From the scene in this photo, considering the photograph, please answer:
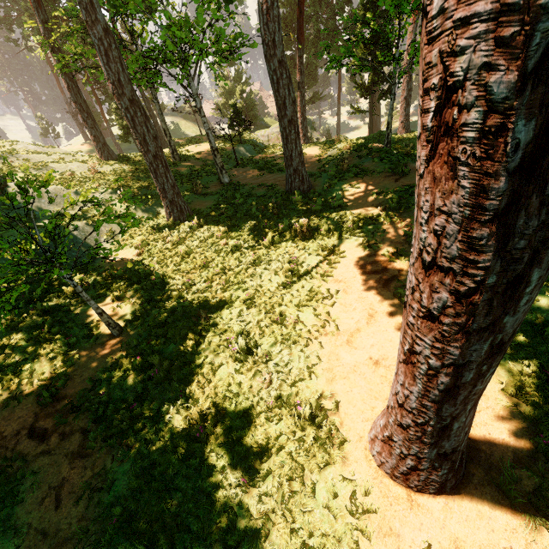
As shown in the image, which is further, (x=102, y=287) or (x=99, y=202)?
(x=102, y=287)

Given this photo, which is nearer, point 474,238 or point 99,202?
point 474,238

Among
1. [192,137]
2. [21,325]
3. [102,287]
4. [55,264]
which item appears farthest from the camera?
[192,137]

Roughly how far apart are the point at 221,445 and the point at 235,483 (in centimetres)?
78

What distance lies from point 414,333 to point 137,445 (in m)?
6.07

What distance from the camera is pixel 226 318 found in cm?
820

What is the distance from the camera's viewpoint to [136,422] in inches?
238

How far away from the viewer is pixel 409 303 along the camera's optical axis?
2477 mm

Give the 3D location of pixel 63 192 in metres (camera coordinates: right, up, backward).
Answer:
(-11.36, 4.40, -14.74)

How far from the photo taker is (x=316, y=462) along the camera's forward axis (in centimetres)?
478

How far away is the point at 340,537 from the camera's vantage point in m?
4.00

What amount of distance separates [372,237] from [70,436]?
10.2 m

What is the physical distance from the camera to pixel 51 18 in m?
30.5

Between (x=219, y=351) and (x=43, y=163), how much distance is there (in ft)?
65.9

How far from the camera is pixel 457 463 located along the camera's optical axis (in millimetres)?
3695

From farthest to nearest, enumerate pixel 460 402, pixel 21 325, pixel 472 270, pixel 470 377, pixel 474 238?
1. pixel 21 325
2. pixel 460 402
3. pixel 470 377
4. pixel 472 270
5. pixel 474 238

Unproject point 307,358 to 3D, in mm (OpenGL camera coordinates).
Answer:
(787, -2014, -6543)

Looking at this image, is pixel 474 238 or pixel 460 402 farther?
pixel 460 402

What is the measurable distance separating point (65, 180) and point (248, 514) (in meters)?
19.7

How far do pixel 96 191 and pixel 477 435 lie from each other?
1887 centimetres

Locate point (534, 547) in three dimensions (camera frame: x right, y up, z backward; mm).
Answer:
(3286, -3449, -3465)

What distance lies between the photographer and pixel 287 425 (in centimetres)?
538

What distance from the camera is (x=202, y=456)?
5.30 metres
